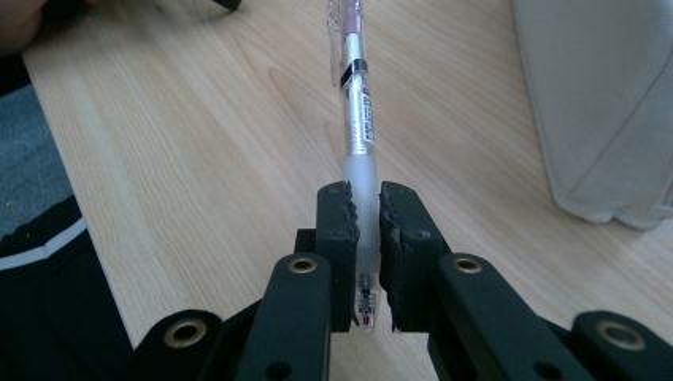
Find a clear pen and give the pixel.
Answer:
[359,119]

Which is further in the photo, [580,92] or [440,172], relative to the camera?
[440,172]

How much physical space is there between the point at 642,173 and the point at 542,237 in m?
0.044

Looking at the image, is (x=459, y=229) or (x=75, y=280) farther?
(x=75, y=280)

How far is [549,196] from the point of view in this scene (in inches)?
6.31

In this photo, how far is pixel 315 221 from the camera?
0.160m

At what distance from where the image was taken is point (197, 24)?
247 millimetres

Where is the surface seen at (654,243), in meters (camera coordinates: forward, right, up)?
(0.146, 0.137, -0.022)

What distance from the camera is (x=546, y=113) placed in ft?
0.546

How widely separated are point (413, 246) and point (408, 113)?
0.131m

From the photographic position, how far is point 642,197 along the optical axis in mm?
130

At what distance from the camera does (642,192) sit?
12.7 cm

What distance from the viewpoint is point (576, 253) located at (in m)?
0.145

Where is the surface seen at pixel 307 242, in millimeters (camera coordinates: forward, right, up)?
(86, -7, -13)

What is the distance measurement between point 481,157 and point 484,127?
21 millimetres

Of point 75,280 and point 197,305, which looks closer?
point 197,305

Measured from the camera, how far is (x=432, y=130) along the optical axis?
0.185m

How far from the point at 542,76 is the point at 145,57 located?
0.242 meters
